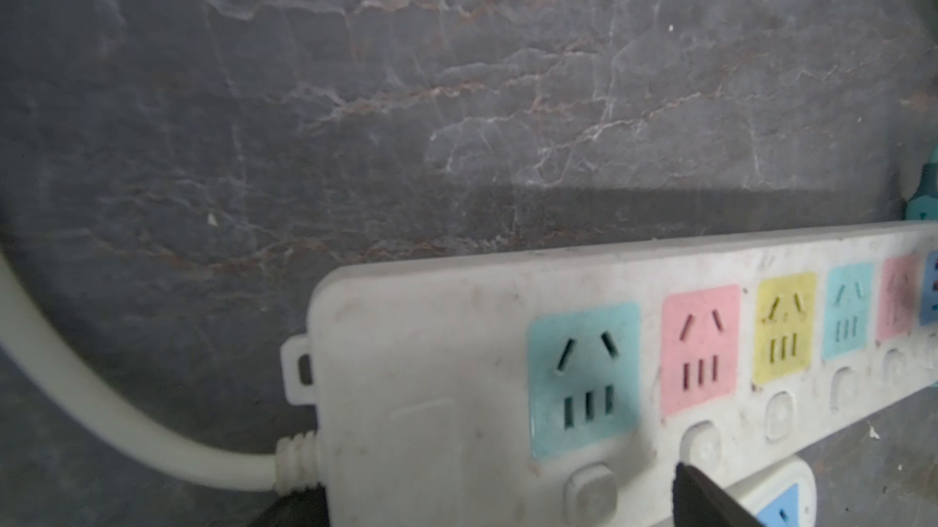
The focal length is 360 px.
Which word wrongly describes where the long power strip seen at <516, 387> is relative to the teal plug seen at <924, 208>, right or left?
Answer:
right
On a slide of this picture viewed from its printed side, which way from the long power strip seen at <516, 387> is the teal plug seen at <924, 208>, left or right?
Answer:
right
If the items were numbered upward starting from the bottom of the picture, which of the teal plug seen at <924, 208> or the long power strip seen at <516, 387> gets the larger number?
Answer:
the teal plug
